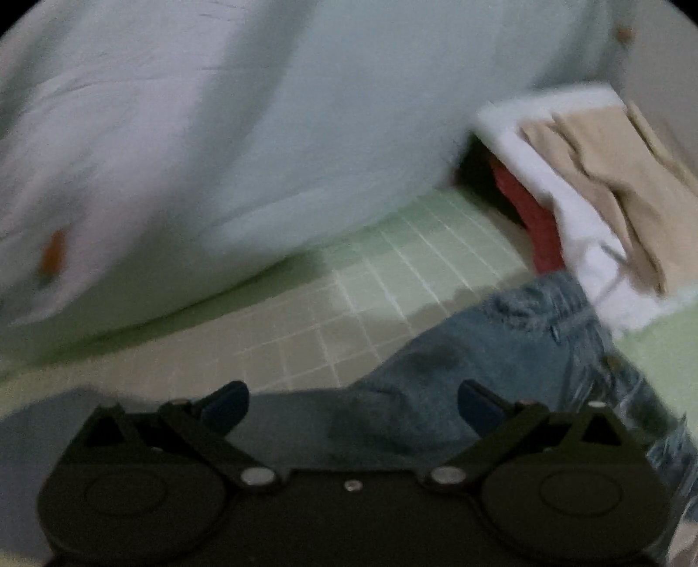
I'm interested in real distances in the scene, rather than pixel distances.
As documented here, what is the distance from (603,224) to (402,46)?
0.785ft

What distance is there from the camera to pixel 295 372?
0.849ft

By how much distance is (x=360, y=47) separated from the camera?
0.199 meters

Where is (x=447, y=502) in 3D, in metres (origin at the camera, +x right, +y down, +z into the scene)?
(0.016, 0.035, 0.048)

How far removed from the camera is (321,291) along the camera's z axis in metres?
0.324

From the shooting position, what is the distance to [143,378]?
271mm

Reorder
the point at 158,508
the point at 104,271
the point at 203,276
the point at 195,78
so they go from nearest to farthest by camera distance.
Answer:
the point at 158,508
the point at 195,78
the point at 104,271
the point at 203,276

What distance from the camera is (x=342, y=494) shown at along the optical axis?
51 mm

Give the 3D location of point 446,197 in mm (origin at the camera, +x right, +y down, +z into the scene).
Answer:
(124, -144, 418)

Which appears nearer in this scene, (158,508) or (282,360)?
(158,508)

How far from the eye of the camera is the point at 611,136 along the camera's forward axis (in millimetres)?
237

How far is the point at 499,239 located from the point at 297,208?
228 mm

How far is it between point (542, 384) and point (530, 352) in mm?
24

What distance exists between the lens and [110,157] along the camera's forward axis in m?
0.177

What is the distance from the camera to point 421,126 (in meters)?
0.290

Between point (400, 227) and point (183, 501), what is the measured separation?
1.217 ft

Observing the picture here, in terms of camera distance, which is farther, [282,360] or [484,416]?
[282,360]

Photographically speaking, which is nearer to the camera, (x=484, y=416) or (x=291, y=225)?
(x=484, y=416)

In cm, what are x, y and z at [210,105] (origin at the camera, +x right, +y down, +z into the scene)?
(-10.6, -14.4, 18.7)

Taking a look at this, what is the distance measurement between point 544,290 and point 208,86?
0.952ft

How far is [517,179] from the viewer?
31.9cm

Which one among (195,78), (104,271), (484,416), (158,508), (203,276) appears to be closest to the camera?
(158,508)

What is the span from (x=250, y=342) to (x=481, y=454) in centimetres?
25.9
